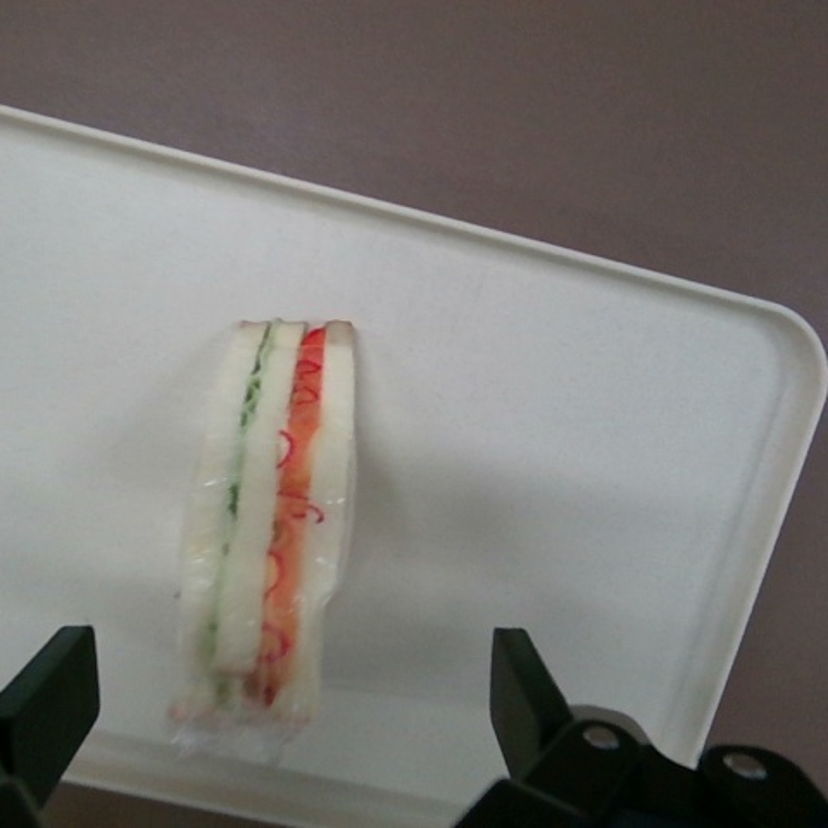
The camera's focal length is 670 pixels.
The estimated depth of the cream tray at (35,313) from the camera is 266 mm.
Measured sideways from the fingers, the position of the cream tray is 113 mm to the left.
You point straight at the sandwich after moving 10 mm to the left and 19 mm up.
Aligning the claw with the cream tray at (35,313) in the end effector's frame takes 113 mm to the left and 78 mm up.
